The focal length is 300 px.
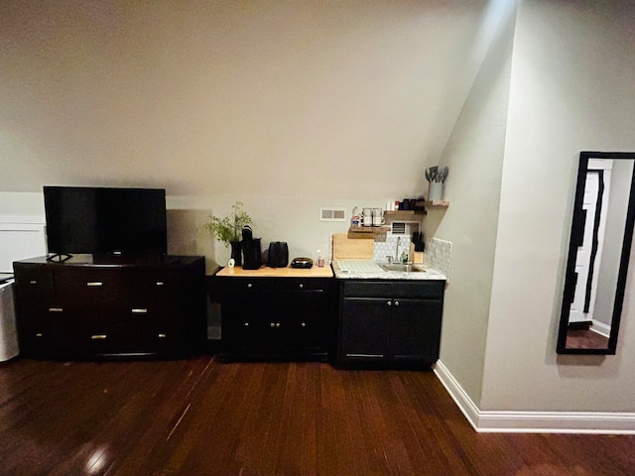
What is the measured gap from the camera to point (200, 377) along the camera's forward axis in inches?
96.7

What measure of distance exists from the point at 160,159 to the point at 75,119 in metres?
0.65

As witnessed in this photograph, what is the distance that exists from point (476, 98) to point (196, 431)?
290 centimetres

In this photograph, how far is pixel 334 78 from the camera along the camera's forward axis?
2.11 metres

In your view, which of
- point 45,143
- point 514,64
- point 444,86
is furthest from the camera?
point 45,143

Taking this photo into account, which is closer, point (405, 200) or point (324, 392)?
point (324, 392)

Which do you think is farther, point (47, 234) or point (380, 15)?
point (47, 234)

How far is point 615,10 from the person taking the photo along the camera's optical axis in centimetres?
164

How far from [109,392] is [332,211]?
239cm

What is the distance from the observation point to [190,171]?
2.79m

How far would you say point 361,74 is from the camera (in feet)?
6.84

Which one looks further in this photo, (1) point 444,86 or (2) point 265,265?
(2) point 265,265

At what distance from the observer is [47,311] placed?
260cm

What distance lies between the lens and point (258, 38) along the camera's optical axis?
1912mm

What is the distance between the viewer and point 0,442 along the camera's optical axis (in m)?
1.75

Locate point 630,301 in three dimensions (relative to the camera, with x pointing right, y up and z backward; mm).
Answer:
(1945, -398, -1842)

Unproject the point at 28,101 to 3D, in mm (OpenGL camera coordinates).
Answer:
(-2256, 1064, -2312)

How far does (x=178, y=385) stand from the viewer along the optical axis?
92.0 inches

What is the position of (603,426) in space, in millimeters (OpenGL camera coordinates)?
(1857, -1226, -1924)

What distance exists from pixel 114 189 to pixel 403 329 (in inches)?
112

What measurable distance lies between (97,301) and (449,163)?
3247 millimetres

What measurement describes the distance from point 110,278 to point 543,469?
10.8 ft

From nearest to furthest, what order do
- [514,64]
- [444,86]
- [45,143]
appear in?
[514,64] < [444,86] < [45,143]
